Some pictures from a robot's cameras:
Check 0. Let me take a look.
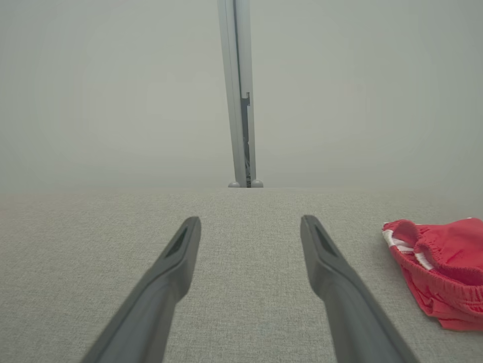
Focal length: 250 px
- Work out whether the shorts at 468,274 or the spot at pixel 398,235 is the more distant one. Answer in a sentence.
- Seen from the camera, of the shorts at 468,274 and the spot at pixel 398,235 the further one is the spot at pixel 398,235.
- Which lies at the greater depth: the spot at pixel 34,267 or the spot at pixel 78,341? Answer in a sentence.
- As for the spot at pixel 34,267 and the spot at pixel 78,341, the farther away is the spot at pixel 34,267.
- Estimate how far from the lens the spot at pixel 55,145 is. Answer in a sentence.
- In camera coordinates, the spot at pixel 55,145 has a depth of 82.1 centimetres.
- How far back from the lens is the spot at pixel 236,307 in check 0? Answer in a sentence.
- The camera depth at the spot at pixel 236,307 in check 0 is 23.6 centimetres.
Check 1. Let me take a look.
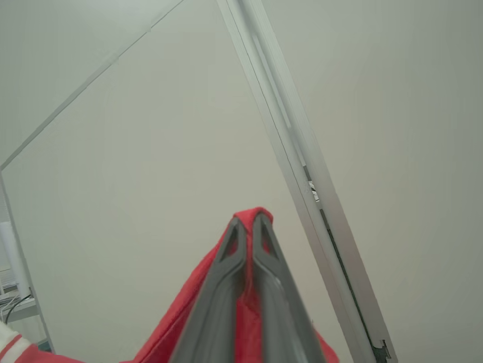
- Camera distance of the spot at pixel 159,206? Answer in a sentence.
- The camera is separated from the spot at pixel 159,206 by 52.0 centimetres.
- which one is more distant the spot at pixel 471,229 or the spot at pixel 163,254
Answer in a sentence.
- Out of the spot at pixel 471,229 and the spot at pixel 163,254, the one further from the camera is the spot at pixel 163,254.
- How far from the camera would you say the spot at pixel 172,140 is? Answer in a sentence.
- Relative to the camera, the spot at pixel 172,140 sits at a depth of 49.5 centimetres.
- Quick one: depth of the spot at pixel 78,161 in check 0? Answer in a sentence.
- The spot at pixel 78,161 in check 0 sits 83.9 centimetres from the camera.
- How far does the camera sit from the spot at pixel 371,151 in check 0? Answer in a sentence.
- From where the picture was taken, the spot at pixel 371,151 in check 0 is about 71.9 centimetres away.
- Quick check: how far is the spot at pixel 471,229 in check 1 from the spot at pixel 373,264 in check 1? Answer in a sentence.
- The spot at pixel 373,264 in check 1 lies at a distance from the spot at pixel 471,229 in check 1 of about 14.5 centimetres.
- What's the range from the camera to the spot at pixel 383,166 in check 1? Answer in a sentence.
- Along the camera's viewing axis, the spot at pixel 383,166 in check 1 is 38.1 centimetres out.
